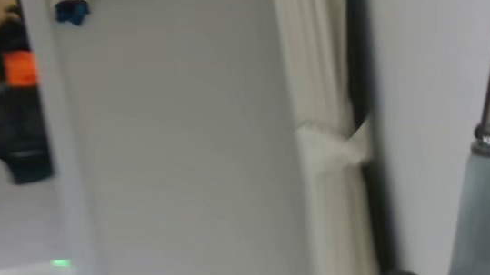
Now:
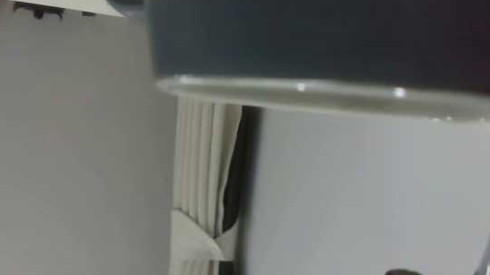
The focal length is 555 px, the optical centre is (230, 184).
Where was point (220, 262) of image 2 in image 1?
[357, 164]
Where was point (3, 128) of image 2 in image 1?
[125, 98]
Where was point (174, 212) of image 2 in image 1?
[298, 131]
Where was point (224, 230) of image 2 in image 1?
[355, 128]
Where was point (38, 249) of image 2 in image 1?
[184, 203]
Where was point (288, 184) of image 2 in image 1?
[410, 38]
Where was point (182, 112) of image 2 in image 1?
[283, 24]
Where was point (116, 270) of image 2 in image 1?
[260, 207]
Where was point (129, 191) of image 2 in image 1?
[253, 129]
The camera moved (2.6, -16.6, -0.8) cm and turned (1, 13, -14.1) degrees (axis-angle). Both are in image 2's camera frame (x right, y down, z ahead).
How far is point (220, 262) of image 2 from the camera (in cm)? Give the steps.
In image 1: (357, 164)
Lens distortion: small
Corrected for the turn = (357, 164) rotated by (-1, -13, 14.1) degrees = (230, 190)
Shift in y = 190 - 262 = -72 px
Pixels from centre = 190 - 184 = 6 px
Depth = (focal length * move down - pixels from centre * move ahead) / shift = (555 * (-16.6) - 6 * (-0.8)) / (-72) = (-9213 - (-4.8)) / (-72) = -9208.2 / (-72) = 127.9 cm
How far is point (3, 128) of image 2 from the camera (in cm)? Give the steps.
In image 1: (125, 98)
Lens distortion: small
Corrected for the turn = (125, 98) rotated by (-1, -13, 14.1) degrees = (14, 62)
Shift in y = 62 - 128 = -66 px
Pixels from centre = 62 - 184 = -122 px
Depth = (focal length * move down - pixels from centre * move ahead) / shift = (555 * (-16.6) - (-122) * (-0.8)) / (-66) = (-9213 - 97.6) / (-66) = -9310.6 / (-66) = 141.1 cm
